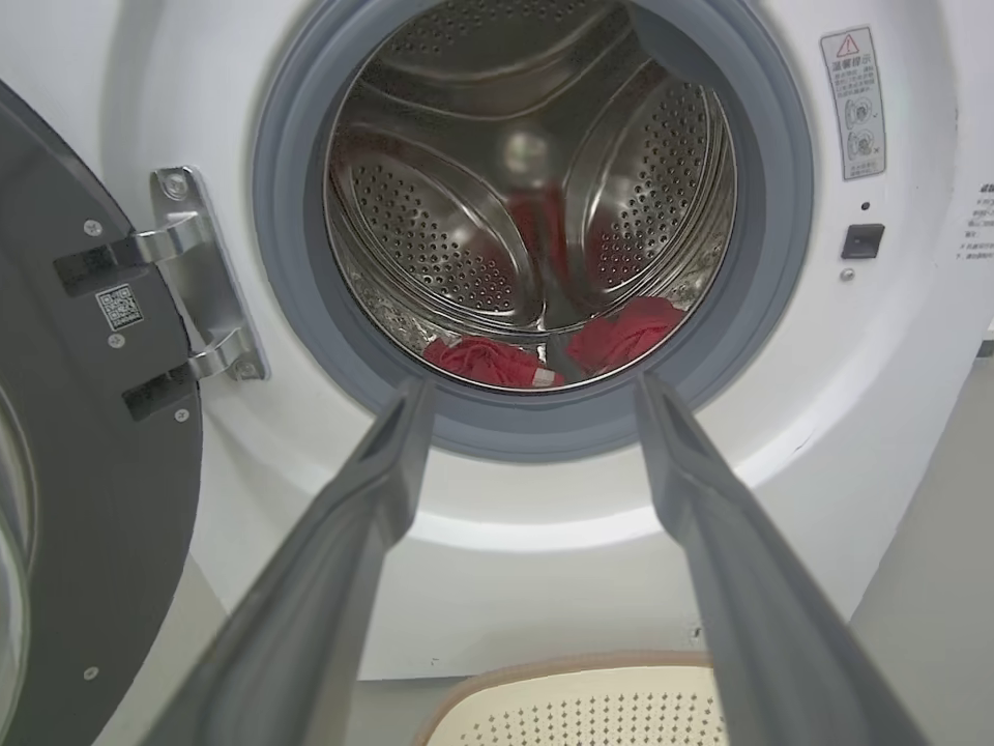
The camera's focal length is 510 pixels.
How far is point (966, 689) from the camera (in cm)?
52.4
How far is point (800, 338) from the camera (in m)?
0.361
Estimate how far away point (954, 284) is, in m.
0.319
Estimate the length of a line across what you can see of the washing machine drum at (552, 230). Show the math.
Physical size ≈ 33.9 cm
Opposite edges: (259, 230), (806, 230)
Apparent size = 806 - 259 = 547 px
